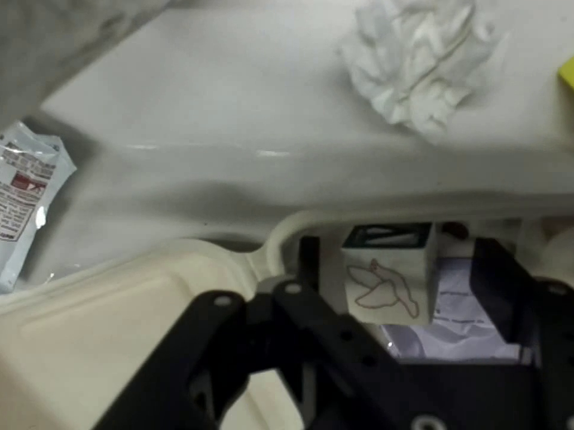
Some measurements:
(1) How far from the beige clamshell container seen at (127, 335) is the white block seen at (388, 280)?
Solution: 0.125 meters
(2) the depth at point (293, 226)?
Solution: 0.164 meters
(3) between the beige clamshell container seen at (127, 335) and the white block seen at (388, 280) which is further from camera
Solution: The beige clamshell container
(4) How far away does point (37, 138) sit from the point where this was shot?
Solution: 0.181 meters
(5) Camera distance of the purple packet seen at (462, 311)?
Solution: 0.172 meters
